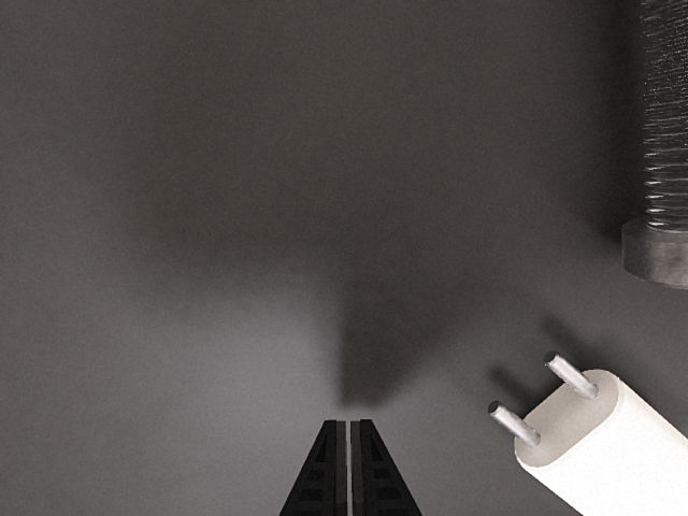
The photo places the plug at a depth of 10cm.
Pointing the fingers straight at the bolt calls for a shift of 7cm to the right and 6cm up.
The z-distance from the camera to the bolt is 9cm.
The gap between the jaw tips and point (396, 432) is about 2cm.
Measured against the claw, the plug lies right.
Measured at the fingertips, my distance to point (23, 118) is 11cm.
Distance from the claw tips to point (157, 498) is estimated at 7cm.
